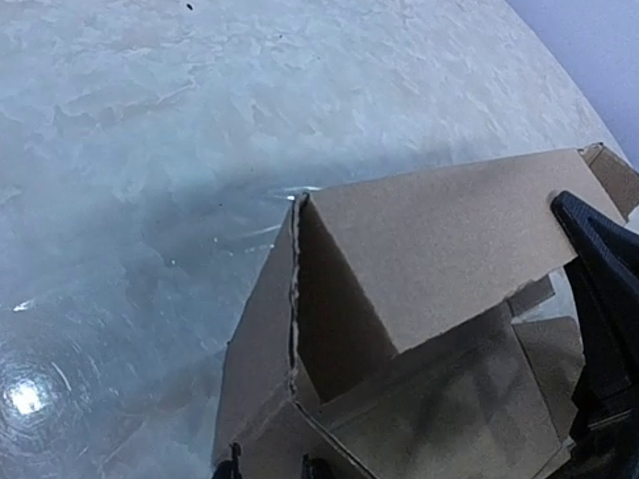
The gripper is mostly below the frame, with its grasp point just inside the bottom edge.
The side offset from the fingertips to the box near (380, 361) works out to 2.7 cm to the right.
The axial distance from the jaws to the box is 2.4 cm.
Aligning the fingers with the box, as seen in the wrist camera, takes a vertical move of 1.3 cm up.
